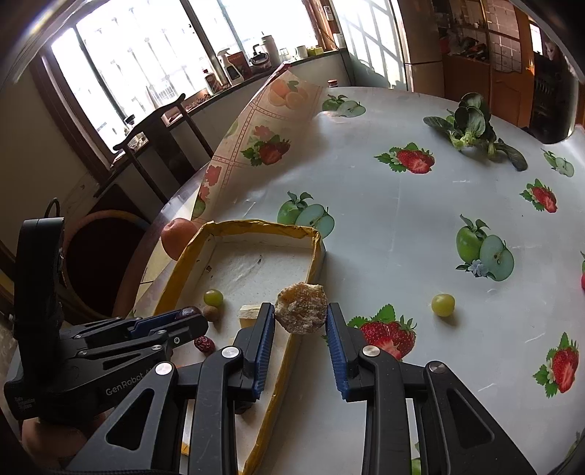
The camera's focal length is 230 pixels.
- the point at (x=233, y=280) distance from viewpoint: 12 inches
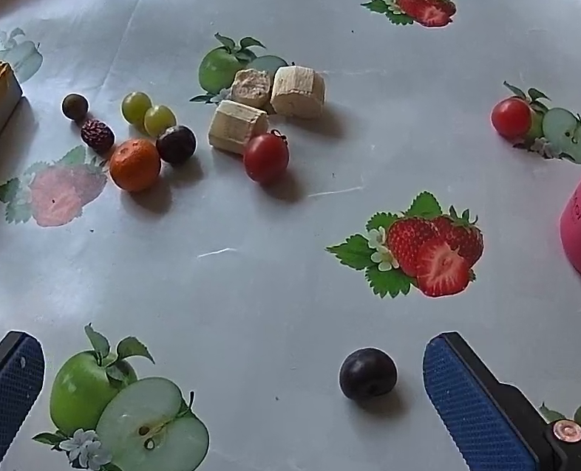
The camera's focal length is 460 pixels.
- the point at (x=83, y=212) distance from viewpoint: 11 inches
